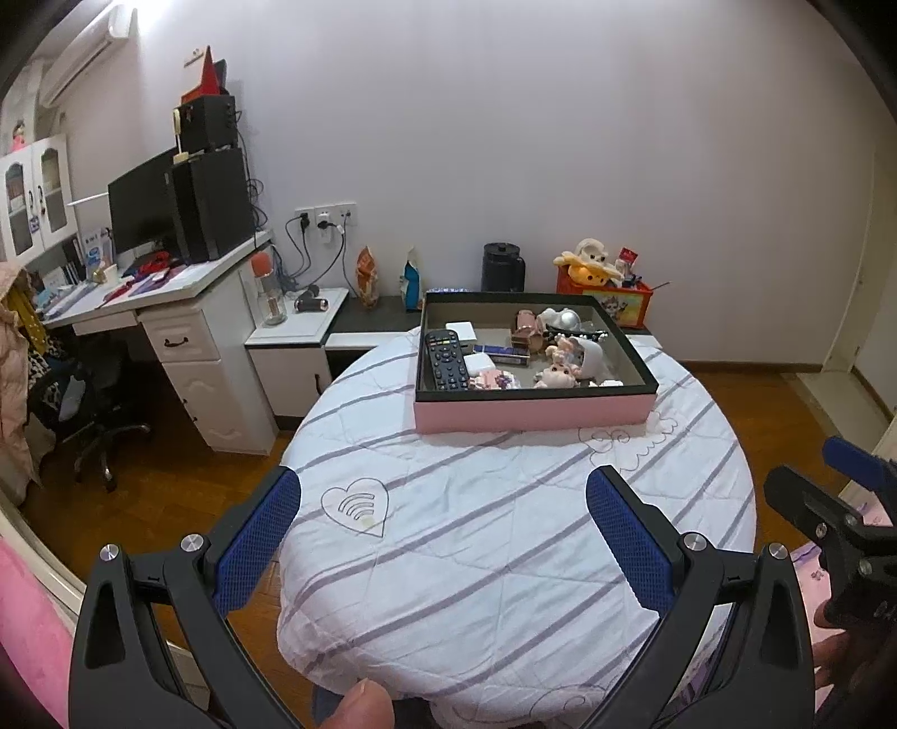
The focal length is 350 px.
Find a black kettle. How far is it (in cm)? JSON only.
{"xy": [503, 266], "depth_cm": 113.4}
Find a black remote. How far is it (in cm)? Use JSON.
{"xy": [445, 359], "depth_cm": 43.3}
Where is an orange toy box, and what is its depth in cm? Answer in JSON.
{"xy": [606, 295], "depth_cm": 108.1}
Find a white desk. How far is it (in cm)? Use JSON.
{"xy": [185, 292], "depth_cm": 76.4}
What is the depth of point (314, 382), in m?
1.156
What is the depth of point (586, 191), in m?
1.088
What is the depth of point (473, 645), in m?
0.195
